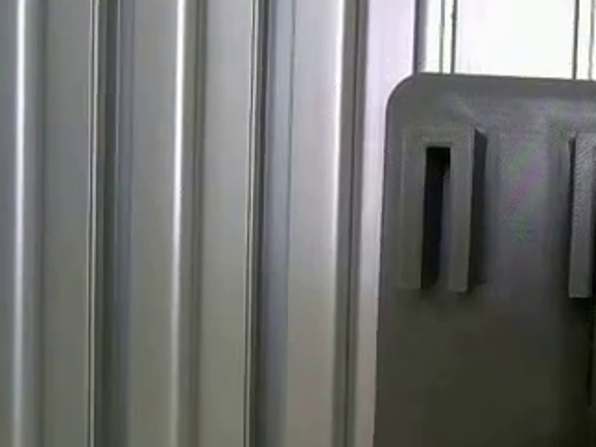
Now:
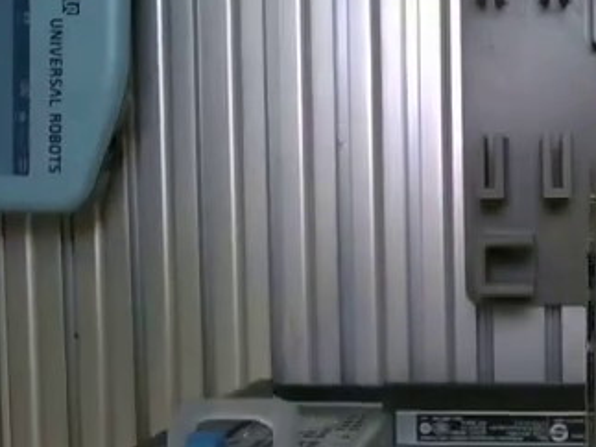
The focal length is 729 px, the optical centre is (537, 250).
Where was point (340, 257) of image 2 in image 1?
out of view
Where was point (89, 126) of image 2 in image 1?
out of view
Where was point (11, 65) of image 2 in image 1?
out of view
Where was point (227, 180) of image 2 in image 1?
out of view
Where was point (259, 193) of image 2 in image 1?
out of view
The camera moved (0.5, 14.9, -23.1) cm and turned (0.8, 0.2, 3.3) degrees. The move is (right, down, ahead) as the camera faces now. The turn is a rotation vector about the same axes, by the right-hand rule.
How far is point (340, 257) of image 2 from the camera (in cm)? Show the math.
In image 1: out of view, so can't triangulate
Depth ~ 41.4 cm
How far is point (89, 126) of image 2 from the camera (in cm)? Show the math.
In image 1: out of view, so can't triangulate
Depth ~ 37.2 cm
